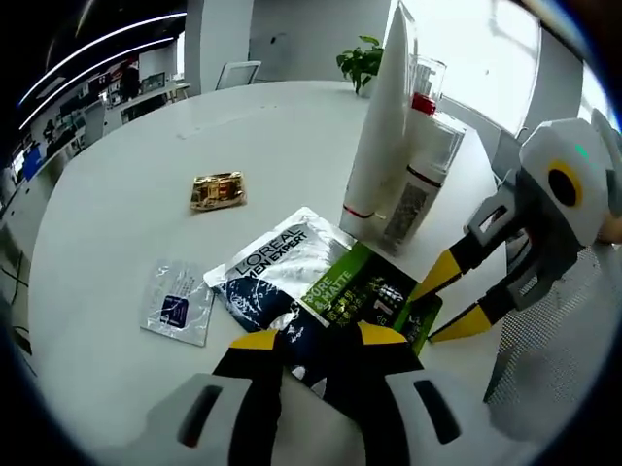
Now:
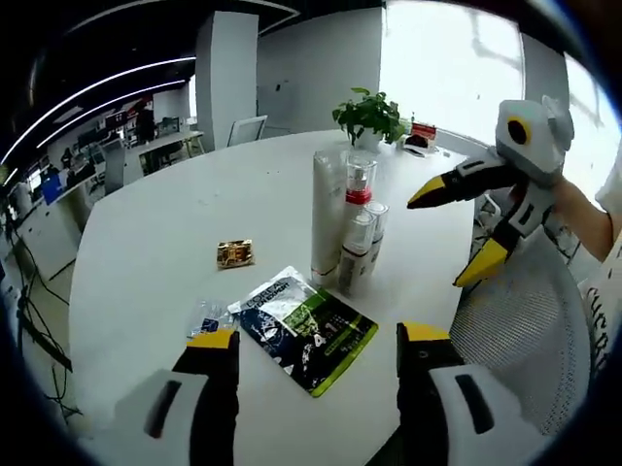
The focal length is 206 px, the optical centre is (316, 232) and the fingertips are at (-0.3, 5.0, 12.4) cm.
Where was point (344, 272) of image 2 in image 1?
[400, 213]
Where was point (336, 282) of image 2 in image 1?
[379, 232]
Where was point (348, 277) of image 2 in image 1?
[406, 221]
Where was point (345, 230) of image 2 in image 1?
[411, 148]
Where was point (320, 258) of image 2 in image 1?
[367, 191]
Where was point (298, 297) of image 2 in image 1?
[324, 256]
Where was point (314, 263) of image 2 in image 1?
[355, 198]
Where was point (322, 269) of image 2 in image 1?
[366, 208]
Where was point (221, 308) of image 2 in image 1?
[193, 277]
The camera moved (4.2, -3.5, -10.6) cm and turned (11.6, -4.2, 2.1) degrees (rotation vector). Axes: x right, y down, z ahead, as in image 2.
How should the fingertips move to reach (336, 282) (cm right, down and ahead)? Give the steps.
In image 1: (379, 232)
Lens distortion: small
With the camera's turn undone = (379, 232) rotated by (-11.6, 4.2, -2.1) degrees = (398, 272)
Shift in x = 398 - 336 = 62 px
Pixels from centre = 398 - 316 = 82 px
Depth = (focal length · move right - pixels from centre · move ahead) / shift = (206 · 4.2 - 82 · (-10.6)) / 62 = (865.2 - (-869.2)) / 62 = 1734.4 / 62 = 28.0 cm
Right of the camera ≈ 2.9 cm
Down from the camera ≈ 7.0 cm
Offset = (right, down, depth) - fingertips = (2.9, 7.0, 28.0) - (-0.3, 5.0, 12.4) = (3.2, 2.0, 15.6) cm
Between the fingers? no
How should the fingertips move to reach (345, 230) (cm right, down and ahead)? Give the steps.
In image 1: (411, 148)
Lens distortion: too large to triangulate
Estimated depth ≈ 22.4 cm
Right of the camera = (x - centre x) · depth / focal length = (345 - 316) · 22.4 / 206 = 3.2 cm
Down from the camera = (y - centre y) · depth / focal length = (230 - 232) · 22.4 / 206 = -0.2 cm
Offset = (right, down, depth) - fingertips = (3.2, -0.2, 22.4) - (-0.3, 5.0, 12.4) = (3.5, -5.2, 10.0) cm
Between the fingers? no
